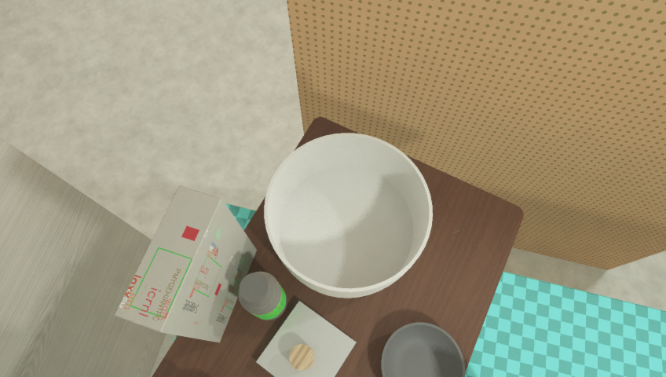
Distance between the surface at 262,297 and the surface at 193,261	3.8 inches
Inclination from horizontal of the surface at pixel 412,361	0 deg
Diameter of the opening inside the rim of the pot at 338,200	7.5 inches
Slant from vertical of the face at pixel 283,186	3 deg
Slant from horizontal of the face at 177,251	0 deg
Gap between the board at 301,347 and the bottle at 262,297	0.4 inches
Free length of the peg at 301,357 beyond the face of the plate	0.8 inches
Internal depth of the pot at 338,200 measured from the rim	3.2 inches
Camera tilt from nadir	22 deg
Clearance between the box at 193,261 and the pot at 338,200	1.0 inches
